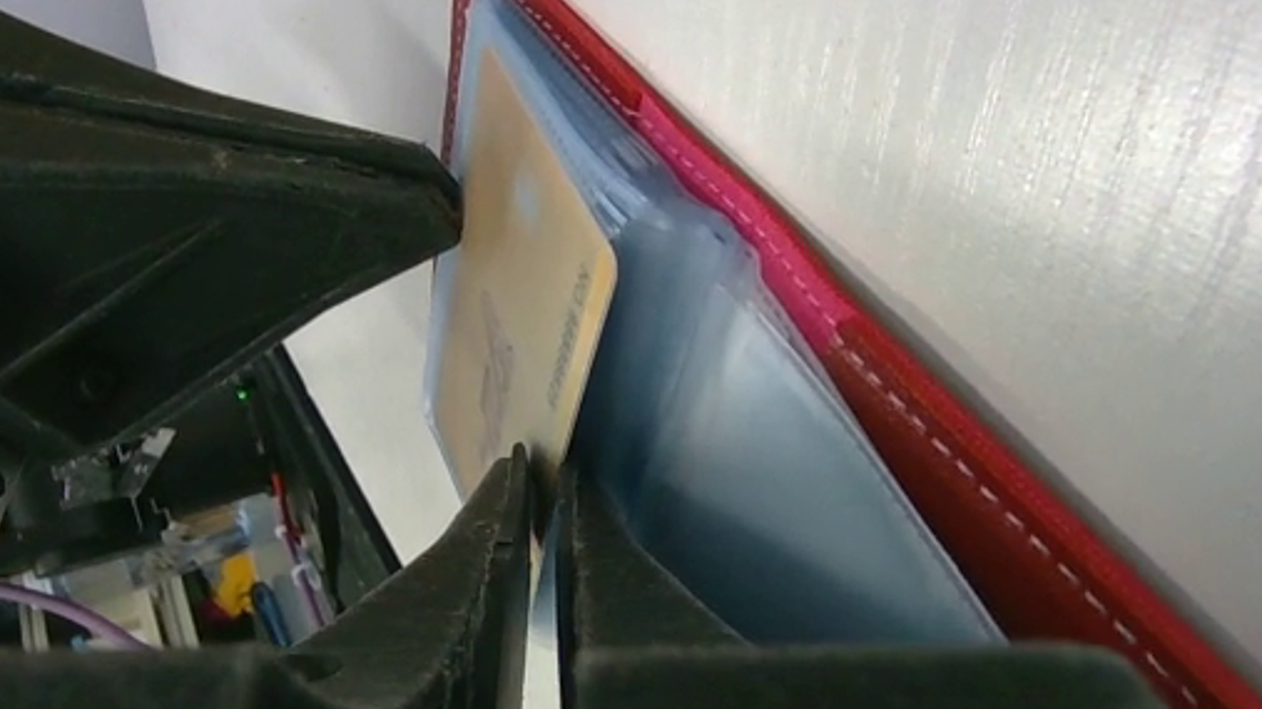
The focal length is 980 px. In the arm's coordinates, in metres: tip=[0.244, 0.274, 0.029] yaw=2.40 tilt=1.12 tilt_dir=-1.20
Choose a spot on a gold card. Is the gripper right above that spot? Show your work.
Gold card: pixel (538, 269)
Going straight down, the gripper lands at: (636, 452)
Offset right in the image ≈ -0.001 m
Offset up in the image ≈ 0.035 m
Image right, in the arm's axes = (cos(yaw), sin(yaw)) = (cos(2.40), sin(2.40)) = (-0.737, 0.675)
Image up, in the arm's axes = (-sin(yaw), cos(yaw)) = (-0.675, -0.737)
Move = offset right * image right + offset up * image up = -0.001 * (-0.737, 0.675) + 0.035 * (-0.675, -0.737) = (-0.023, -0.026) m
Goal = tip + move = (0.244, 0.274) + (-0.023, -0.026) = (0.221, 0.248) m
Distance to move = sqrt((-0.023)^2 + (-0.026)^2) = 0.035 m
Lined up (within 0.02 m)? 0.035 >= 0.02, so no
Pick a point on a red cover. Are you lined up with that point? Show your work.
Red cover: pixel (1054, 583)
Going straight down, the gripper lands at: (636, 452)
Offset right in the image ≈ 0.075 m
Offset up in the image ≈ 0.029 m, after correcting for the viewing angle (in raw pixels, the point is below the landing spot)
Image right, in the arm's axes = (cos(yaw), sin(yaw)) = (cos(2.40), sin(2.40)) = (-0.737, 0.675)
Image up, in the arm's axes = (-sin(yaw), cos(yaw)) = (-0.675, -0.737)
Move = offset right * image right + offset up * image up = 0.075 * (-0.737, 0.675) + 0.029 * (-0.675, -0.737) = (-0.075, 0.029) m
Goal = tip + move = (0.244, 0.274) + (-0.075, 0.029) = (0.169, 0.303) m
Distance to move = sqrt((-0.075)^2 + 0.029^2) = 0.080 m
Lined up (within 0.02 m)? 0.080 >= 0.02, so no
